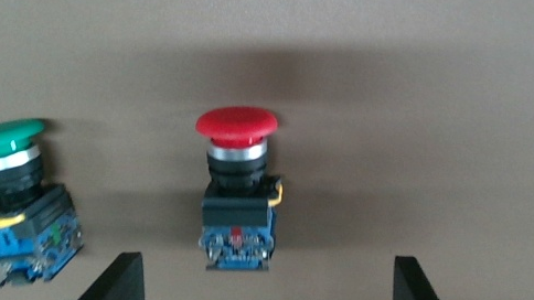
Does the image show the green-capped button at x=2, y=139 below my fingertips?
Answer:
no
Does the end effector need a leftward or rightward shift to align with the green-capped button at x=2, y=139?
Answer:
left
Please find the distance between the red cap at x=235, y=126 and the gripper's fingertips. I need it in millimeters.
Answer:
68 mm
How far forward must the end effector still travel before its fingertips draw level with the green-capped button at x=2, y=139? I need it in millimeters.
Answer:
40 mm
